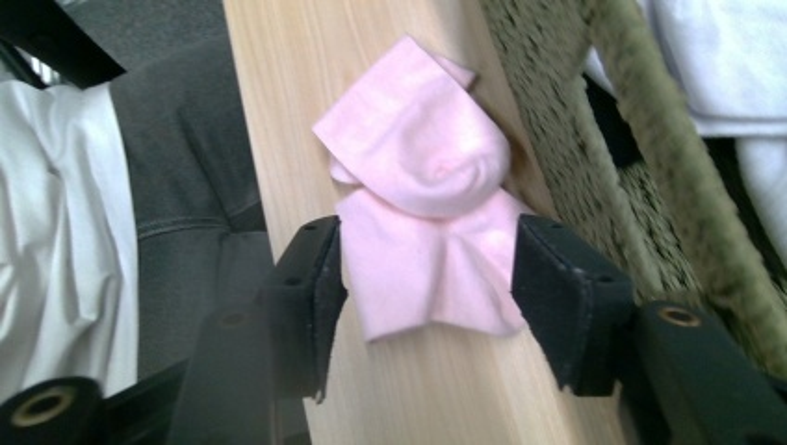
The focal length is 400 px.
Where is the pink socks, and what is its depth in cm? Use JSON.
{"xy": [422, 241], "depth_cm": 20.6}
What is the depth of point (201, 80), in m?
0.360
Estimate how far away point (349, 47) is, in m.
0.253
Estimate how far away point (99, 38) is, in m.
1.173
